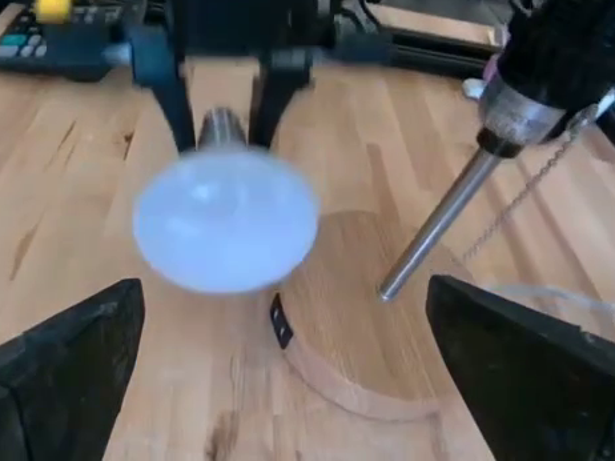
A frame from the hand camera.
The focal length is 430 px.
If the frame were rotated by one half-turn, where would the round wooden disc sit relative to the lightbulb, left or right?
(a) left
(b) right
a
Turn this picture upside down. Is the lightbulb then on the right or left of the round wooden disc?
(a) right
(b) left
a
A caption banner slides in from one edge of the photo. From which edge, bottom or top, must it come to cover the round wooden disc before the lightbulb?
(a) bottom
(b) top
a
